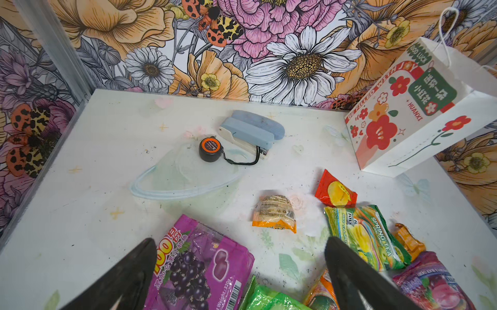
Nudge the orange packet at pixel <334, 194> a little rightward in the picture: are the round black-orange tape measure and the orange packet at pixel <334, 194> then further apart or closer together?
further apart
If this shot were printed on clear film and looked at from the back, would the purple crinkly plastic grape-sweet packet at pixel <202, 269> appear on the right or left of the orange packet at pixel <334, 194>?
right
If a portrait-mode effect kept the foreground crisp and blurred the background, which of the orange packet at pixel <334, 194> or the purple crinkly plastic grape-sweet packet at pixel <202, 269> would end up sharper?
the purple crinkly plastic grape-sweet packet
If you crop this photo from the top edge downward, is the orange packet at pixel <334, 194> the last of the two to be cut away, compared with the round black-orange tape measure?
yes
When the green chip bag at pixel <358, 224> is dragged toward the photo's centre, which side of it leads, left or right?
left
